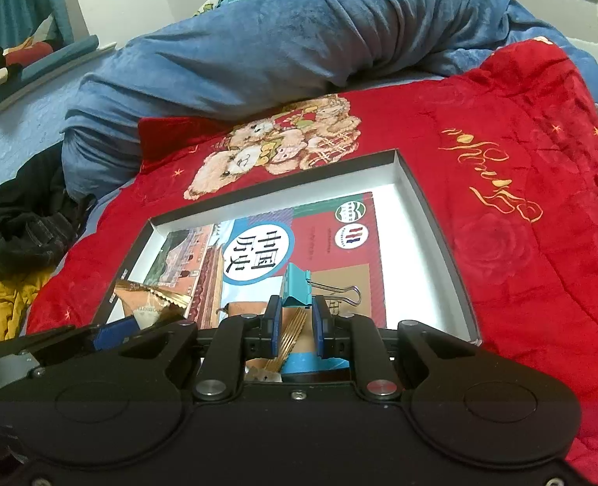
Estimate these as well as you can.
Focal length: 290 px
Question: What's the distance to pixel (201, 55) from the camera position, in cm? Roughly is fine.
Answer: Close to 49cm.

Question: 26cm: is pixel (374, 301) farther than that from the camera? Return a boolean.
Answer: False

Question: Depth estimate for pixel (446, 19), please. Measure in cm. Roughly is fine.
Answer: Depth: 43cm.

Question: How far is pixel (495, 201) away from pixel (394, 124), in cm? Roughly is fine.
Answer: They're about 22cm apart.

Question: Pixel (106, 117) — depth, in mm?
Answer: It's roughly 516mm from the lens.

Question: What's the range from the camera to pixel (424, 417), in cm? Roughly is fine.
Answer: Roughly 5cm from the viewpoint.

